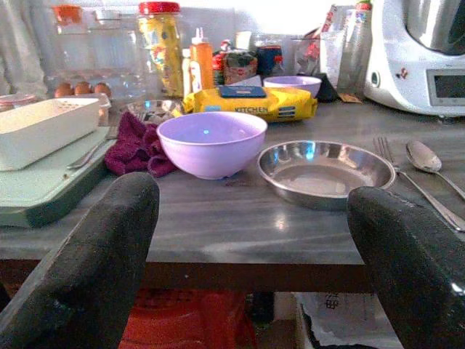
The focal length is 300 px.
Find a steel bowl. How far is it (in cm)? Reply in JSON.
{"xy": [322, 171], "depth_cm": 37.2}
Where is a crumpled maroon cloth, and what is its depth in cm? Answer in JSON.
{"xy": [134, 141], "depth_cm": 42.2}
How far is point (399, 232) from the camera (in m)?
0.073
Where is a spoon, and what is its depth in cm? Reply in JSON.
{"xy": [429, 156], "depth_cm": 39.3}
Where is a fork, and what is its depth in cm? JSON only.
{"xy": [441, 209], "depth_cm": 30.1}
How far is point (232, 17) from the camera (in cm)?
81.6
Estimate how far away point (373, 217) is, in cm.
8.6
